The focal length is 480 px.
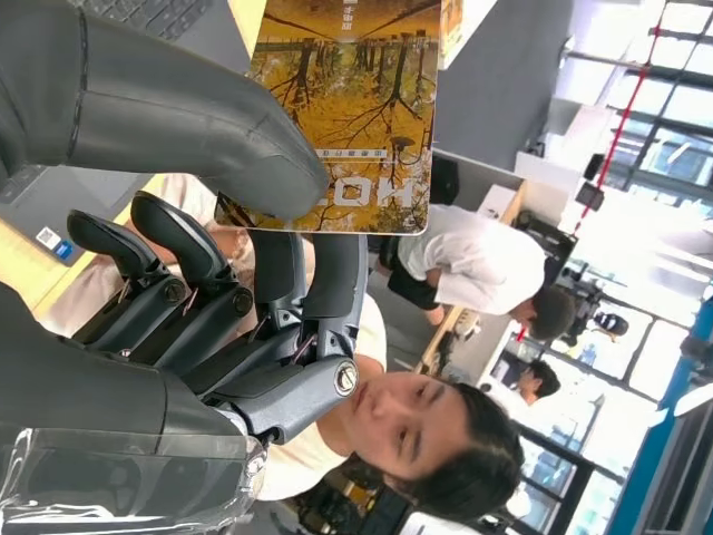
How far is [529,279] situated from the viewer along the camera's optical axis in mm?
2143

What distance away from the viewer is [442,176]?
3.109 m

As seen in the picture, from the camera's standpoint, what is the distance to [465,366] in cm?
283.4

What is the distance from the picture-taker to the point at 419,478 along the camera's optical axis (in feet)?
1.865

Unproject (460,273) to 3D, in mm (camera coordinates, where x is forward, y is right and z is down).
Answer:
(2157, 452, 28)

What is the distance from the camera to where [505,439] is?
1.876 feet

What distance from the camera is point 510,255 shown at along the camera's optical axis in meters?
2.105

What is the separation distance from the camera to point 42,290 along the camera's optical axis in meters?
0.520

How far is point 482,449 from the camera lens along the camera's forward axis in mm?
556

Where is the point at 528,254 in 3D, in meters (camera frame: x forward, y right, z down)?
(2.142, 0.737, -0.055)

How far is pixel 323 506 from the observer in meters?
2.158
